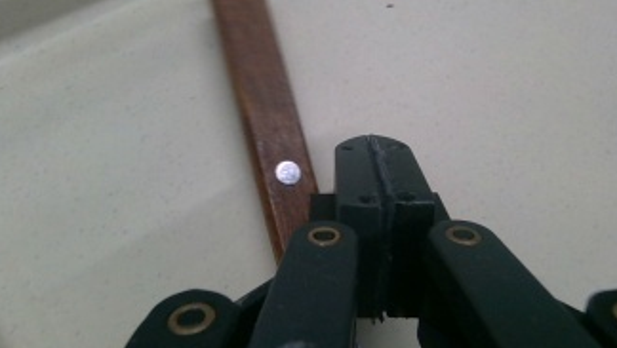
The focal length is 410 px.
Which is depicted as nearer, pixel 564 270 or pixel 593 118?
pixel 564 270

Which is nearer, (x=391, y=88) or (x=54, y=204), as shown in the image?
(x=54, y=204)

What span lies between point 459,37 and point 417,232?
9.3 cm

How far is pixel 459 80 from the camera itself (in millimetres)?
135

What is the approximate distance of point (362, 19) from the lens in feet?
0.447

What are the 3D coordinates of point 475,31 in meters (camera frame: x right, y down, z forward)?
(0.059, -0.051, 0.144)

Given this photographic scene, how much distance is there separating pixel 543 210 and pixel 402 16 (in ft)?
0.258

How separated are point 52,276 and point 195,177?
0.128ft

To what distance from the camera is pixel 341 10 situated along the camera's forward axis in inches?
5.37

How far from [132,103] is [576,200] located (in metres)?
0.136

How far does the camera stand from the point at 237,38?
0.119 m

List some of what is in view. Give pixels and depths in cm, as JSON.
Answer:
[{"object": "flat wooden handle", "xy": [261, 99], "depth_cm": 10.7}]

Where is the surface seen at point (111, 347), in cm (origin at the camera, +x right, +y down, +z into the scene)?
(-4.4, 3.9, 9.6)

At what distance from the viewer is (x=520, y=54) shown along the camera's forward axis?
14.4 cm

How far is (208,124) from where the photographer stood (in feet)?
0.378

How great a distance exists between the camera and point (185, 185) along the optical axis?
0.109 metres

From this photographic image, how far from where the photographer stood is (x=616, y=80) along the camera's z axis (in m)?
0.147

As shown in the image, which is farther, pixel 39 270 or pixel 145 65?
pixel 145 65
